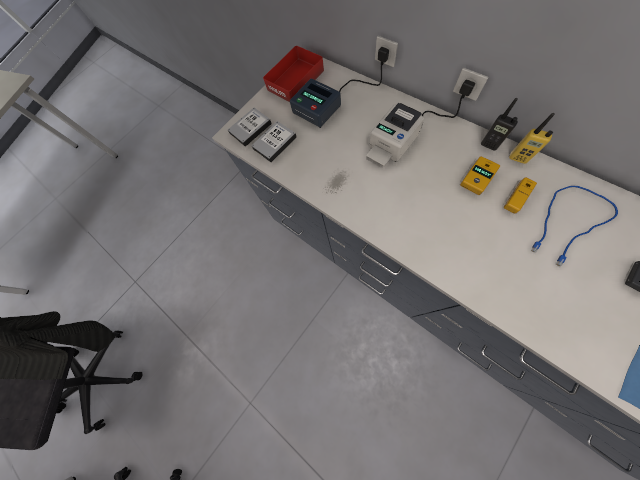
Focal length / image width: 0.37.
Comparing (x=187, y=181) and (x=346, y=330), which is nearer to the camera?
(x=346, y=330)

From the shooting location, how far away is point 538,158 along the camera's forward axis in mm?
856

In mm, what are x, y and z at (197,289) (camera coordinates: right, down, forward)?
(-855, 346, 1799)

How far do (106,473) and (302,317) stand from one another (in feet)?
4.653

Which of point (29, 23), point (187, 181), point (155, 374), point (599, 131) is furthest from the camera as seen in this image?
point (29, 23)

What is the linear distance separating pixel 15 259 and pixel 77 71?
2.129m

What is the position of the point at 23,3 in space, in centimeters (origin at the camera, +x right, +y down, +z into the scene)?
(-307.5, -245.3, 267.2)

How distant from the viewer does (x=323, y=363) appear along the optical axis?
1.547 m

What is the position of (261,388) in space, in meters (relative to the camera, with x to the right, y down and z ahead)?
(-0.350, 0.888, 1.541)

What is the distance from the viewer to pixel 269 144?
3.206 ft

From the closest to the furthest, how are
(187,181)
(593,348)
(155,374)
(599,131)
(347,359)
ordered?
(593,348) < (599,131) < (347,359) < (155,374) < (187,181)

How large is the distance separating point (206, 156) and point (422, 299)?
203.5 cm

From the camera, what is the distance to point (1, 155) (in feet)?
8.162

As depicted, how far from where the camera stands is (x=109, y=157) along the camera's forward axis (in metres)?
2.319

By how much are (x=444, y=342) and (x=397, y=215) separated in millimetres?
967

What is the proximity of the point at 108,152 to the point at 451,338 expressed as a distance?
2.916m

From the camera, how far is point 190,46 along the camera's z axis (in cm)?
186.4

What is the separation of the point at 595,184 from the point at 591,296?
1.191 ft

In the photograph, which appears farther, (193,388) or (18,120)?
(18,120)

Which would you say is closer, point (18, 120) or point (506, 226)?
point (506, 226)

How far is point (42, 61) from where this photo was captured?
2.591 meters

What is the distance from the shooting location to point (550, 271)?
28.98 inches

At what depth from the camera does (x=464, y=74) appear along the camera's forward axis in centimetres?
82.3
